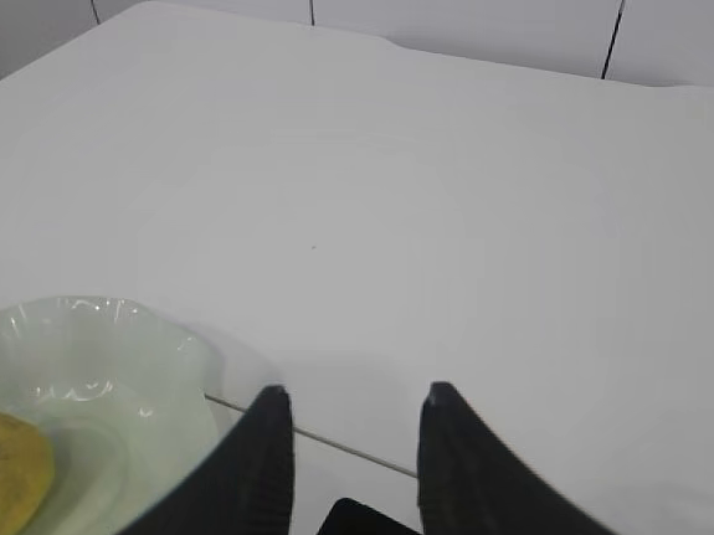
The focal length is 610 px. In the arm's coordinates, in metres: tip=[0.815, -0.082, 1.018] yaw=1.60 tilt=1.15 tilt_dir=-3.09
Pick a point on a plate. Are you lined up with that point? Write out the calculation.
Plate: pixel (112, 379)
Where the gripper would land, going straight down: below the image
Gap right in the image ≈ -0.168 m
Gap up in the image ≈ 0.165 m
Image right, in the arm's axes = (cos(yaw), sin(yaw)) = (cos(1.60), sin(1.60)) = (-0.029, 1.000)
Image up, in the arm's axes = (-sin(yaw), cos(yaw)) = (-1.000, -0.029)
Move = gap right * image right + gap up * image up = -0.168 * (-0.029, 1.000) + 0.165 * (-1.000, -0.029) = (-0.160, -0.173) m
Goal = tip + move = (0.815, -0.082) + (-0.160, -0.173) = (0.655, -0.255) m
Length of the move = sqrt((-0.160)^2 + (-0.173)^2) = 0.236 m
Lined up (within 0.02 m)? 0.236 >= 0.02, so no
